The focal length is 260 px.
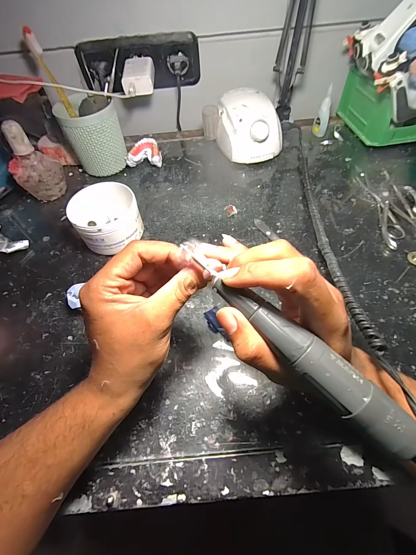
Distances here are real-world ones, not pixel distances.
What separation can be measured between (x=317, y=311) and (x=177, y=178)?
0.403 m

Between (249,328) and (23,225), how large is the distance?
44.3 cm

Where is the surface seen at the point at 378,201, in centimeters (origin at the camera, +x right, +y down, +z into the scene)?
(27.1, -12.1, 41.3)

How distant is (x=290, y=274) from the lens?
0.468ft

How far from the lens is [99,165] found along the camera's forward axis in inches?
18.42

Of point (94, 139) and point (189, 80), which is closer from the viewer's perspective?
point (94, 139)

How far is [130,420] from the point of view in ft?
0.855

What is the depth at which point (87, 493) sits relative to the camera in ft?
0.763

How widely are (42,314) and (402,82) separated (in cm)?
60.2

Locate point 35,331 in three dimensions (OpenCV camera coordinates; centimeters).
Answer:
(-21.2, 6.6, 32.1)

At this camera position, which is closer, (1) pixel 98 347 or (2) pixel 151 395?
(1) pixel 98 347

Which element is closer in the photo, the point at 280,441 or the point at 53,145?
the point at 280,441

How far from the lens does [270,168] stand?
0.483 m

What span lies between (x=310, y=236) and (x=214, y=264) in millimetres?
244

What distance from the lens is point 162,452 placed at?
0.246 meters

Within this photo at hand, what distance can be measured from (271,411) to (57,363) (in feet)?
0.794

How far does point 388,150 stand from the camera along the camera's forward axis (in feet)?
1.624

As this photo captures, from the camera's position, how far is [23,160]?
1.346ft

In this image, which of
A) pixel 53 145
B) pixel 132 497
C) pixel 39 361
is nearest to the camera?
pixel 132 497

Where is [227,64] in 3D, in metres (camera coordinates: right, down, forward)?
(0.039, -0.416, 0.509)

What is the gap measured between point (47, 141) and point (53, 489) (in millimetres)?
560

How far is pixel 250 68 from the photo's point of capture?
0.517 m

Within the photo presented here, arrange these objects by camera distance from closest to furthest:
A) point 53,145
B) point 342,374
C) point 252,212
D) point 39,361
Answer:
point 342,374 < point 39,361 < point 252,212 < point 53,145
